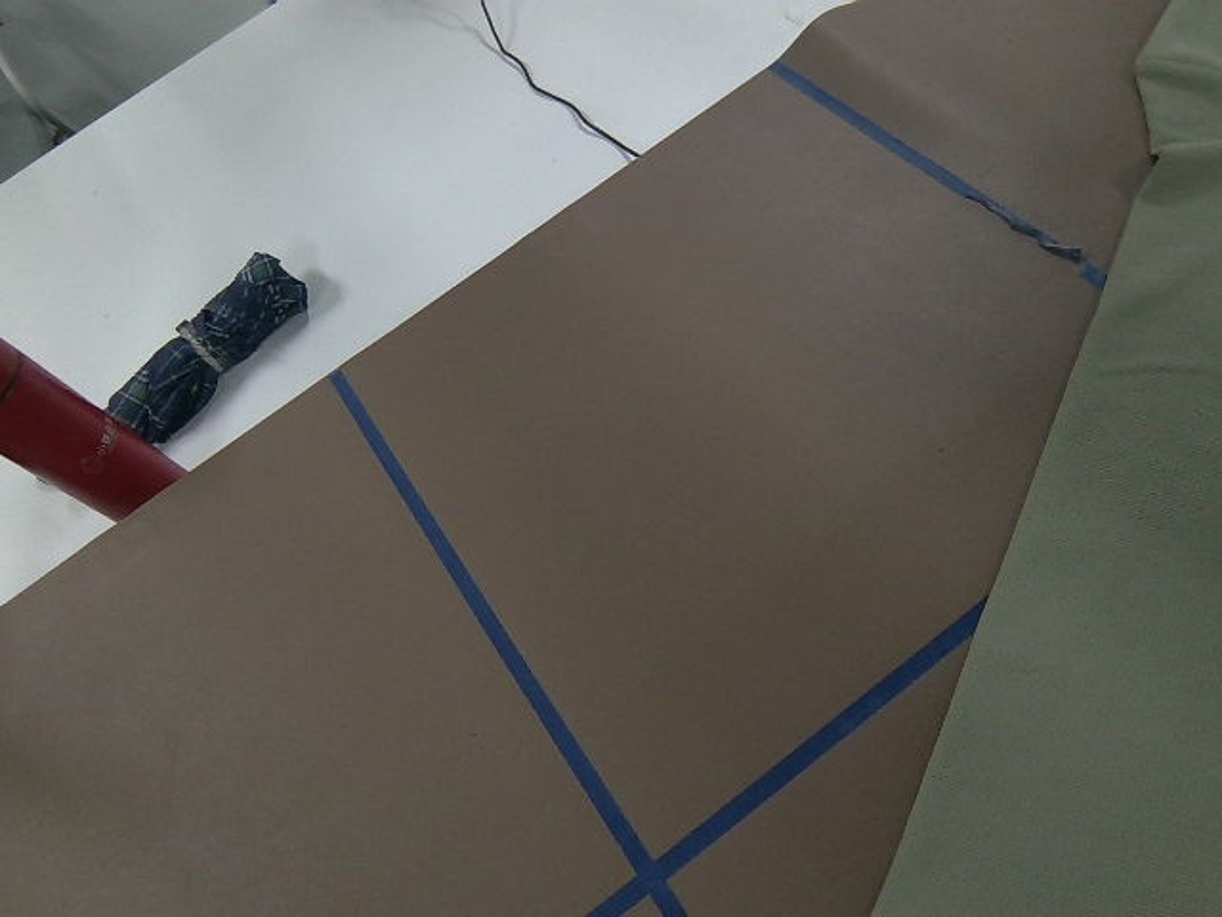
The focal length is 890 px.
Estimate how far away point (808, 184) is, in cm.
60.3
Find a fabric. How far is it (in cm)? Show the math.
Pixel: (172, 386)
Opposite edges: (182, 323), (226, 368)
Apparent size = √((226 − 182)² + (368 − 323)²) = 63 px
Physical size ≈ 5.2 cm
Depth = focal length × physical size / apparent size = 890 × 5.2 / 63 = 73.5 cm
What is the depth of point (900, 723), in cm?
42.8
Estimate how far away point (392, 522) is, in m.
0.557
